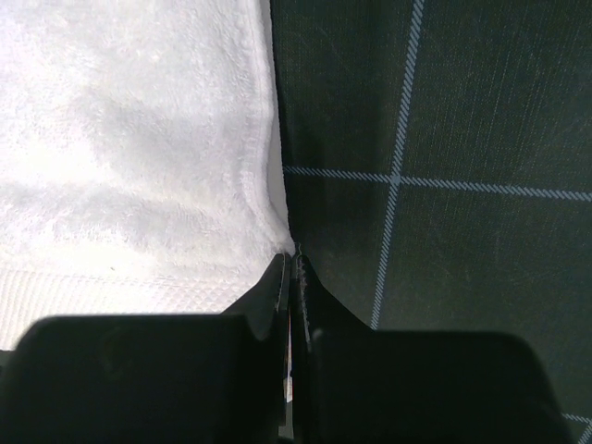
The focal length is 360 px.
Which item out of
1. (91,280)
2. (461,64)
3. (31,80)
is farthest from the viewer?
(91,280)

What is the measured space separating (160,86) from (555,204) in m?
0.15

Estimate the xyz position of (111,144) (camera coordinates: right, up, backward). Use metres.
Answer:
(-0.074, 0.030, -0.142)

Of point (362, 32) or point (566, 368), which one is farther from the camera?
point (566, 368)

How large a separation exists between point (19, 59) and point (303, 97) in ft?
0.37

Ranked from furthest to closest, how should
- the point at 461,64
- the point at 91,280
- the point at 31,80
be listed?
1. the point at 91,280
2. the point at 31,80
3. the point at 461,64

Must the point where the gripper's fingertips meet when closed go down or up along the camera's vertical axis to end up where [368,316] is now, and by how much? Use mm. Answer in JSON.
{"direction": "down", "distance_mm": 27}

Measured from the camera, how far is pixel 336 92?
0.13 metres

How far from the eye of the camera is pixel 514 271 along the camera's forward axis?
14.3 cm

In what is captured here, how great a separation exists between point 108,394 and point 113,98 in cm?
13.6

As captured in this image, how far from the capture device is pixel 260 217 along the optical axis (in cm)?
14.4

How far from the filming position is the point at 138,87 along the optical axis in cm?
13.5

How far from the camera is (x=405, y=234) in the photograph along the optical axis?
14.8cm

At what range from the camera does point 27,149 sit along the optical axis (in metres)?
0.15

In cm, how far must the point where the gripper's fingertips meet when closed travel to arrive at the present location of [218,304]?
4.1

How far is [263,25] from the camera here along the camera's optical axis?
124mm

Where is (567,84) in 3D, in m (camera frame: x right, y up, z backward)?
(0.085, 0.043, -0.112)

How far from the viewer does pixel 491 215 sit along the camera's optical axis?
0.14 meters

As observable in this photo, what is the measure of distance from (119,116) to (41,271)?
0.09m

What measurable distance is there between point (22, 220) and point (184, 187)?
0.08m

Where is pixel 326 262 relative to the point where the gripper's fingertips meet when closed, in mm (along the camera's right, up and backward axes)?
(16, 0, -14)

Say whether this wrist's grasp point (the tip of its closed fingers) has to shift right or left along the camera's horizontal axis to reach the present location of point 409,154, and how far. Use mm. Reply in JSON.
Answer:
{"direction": "right", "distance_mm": 44}

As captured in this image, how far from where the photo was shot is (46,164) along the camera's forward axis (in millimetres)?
153

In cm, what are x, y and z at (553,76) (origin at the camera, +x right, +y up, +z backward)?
(8.0, 4.6, -11.2)

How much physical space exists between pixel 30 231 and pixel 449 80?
0.18 m

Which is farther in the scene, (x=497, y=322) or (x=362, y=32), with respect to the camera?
(x=497, y=322)

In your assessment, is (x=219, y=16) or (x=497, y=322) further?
(x=497, y=322)
